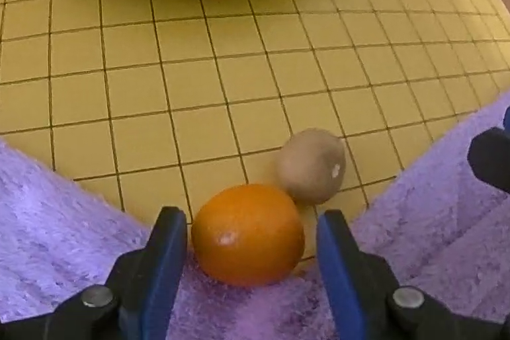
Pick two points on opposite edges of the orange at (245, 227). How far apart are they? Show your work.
Real span ≈ 3.1 cm
Opposite edges: (239, 186), (256, 286)
Span in the image = √((256 − 239)² + (286 − 186)²) = 101 px
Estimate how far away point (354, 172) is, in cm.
16.4
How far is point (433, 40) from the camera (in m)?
0.213
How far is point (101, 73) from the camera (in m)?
0.157
